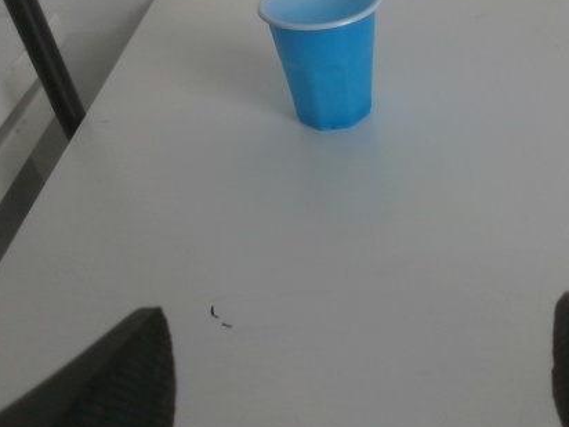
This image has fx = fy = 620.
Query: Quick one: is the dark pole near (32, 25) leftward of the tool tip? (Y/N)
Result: Y
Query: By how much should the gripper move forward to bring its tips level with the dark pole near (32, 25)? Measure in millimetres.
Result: About 327 mm
